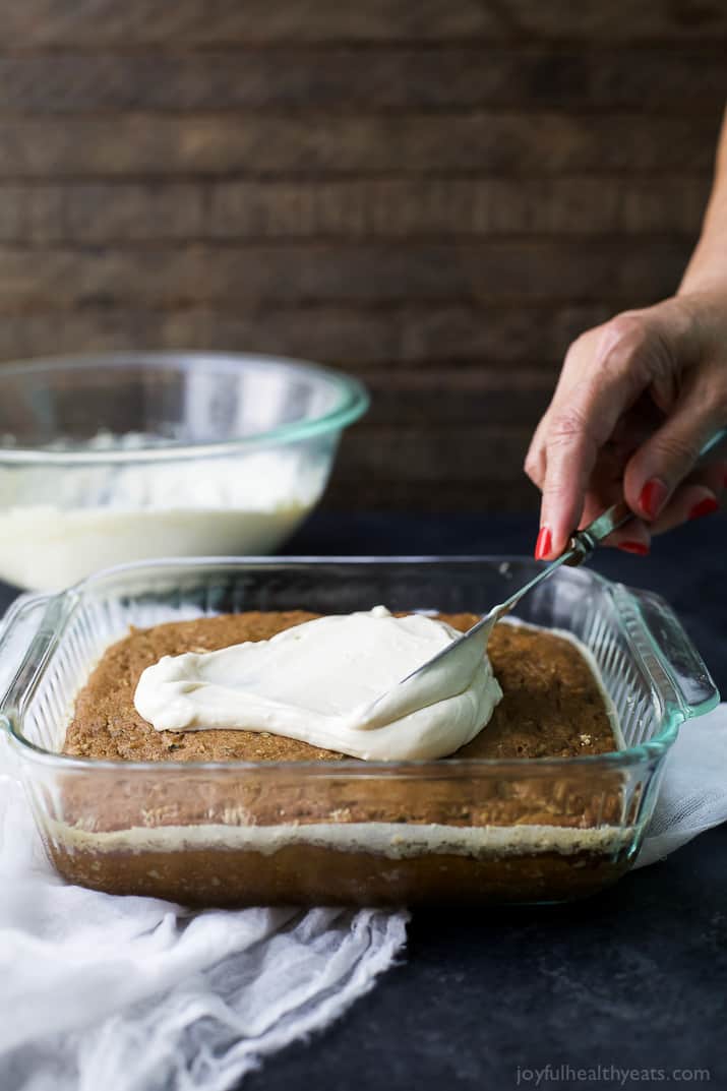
Operator: What's the spatial distance between the baked cake layer @ (x=515, y=729) and the white frosting swirl @ (x=330, y=688) (centimetres)?
Robot: 7.1 centimetres or so.
Operator: The white frosting swirl — how long is it (centimetres)?
Robot: Best guess, 13.4 centimetres.
Operator: In this picture, how far from the camera is the baked cake layer (centimetres)?
Robot: I'd say 66.8 centimetres.
Operator: What would a ruler say the baked cake layer is, lengthwise (centimetres)?
Robot: It comes to about 20.1 centimetres.
